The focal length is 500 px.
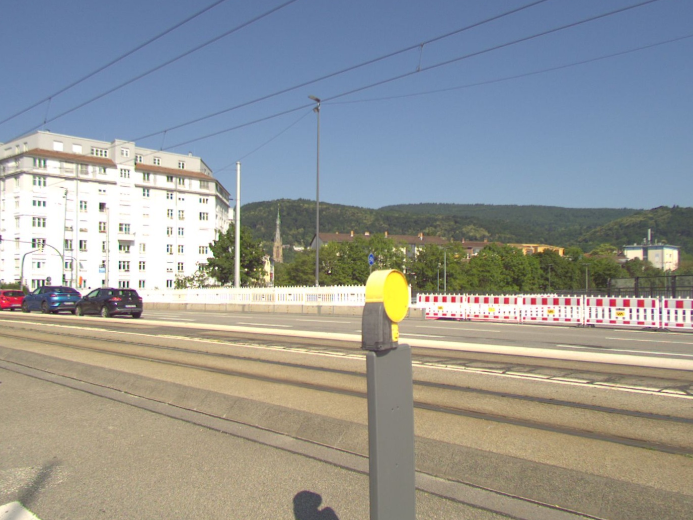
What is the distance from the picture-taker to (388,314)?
73.8ft

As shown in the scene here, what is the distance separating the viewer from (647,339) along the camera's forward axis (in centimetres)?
1389

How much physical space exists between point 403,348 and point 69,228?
240ft

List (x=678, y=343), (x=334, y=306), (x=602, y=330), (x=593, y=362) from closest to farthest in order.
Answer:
(x=593, y=362)
(x=678, y=343)
(x=602, y=330)
(x=334, y=306)

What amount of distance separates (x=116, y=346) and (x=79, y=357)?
6.07ft

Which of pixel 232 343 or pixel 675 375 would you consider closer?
pixel 675 375

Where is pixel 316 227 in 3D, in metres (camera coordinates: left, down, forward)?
(1.80, -1.84, 29.63)

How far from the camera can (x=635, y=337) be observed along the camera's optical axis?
14.6 m

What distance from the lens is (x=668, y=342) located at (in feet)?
43.0

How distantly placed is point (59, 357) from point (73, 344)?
7.40ft

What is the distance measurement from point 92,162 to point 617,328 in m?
75.1

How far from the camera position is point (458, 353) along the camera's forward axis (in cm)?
932

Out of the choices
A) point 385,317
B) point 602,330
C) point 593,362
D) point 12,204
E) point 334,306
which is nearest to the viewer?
point 593,362

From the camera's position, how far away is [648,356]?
33.2 ft

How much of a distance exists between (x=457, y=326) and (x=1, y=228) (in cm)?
7491

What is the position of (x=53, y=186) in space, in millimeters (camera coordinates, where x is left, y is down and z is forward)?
(41579, -10130, 69008)

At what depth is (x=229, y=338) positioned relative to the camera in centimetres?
1199

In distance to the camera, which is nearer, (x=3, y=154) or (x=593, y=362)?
(x=593, y=362)

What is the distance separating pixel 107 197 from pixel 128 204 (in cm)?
327

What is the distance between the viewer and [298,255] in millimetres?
76011

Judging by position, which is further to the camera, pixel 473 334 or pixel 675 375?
pixel 473 334

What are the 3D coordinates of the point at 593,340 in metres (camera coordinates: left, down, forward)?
(-6.39, 2.05, 13.46)

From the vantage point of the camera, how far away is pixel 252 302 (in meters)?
28.6
